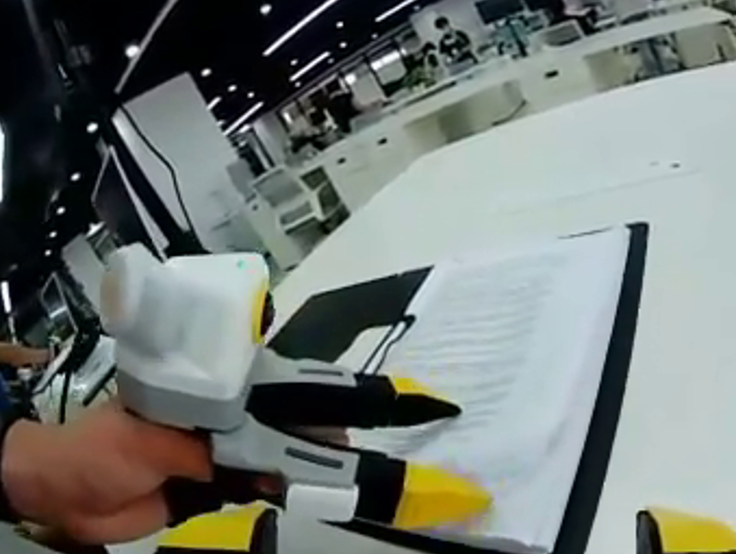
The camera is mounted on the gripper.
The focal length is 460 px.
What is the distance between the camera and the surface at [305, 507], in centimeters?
Around 17.5 centimeters.
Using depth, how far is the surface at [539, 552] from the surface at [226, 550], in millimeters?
Around 140 millimeters.
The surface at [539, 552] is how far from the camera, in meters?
Around 0.171 meters.
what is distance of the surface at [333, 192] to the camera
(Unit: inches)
Around 139.3 inches.
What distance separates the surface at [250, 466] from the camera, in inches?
Around 7.2 inches.
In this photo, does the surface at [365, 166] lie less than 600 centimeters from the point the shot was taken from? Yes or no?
Yes.
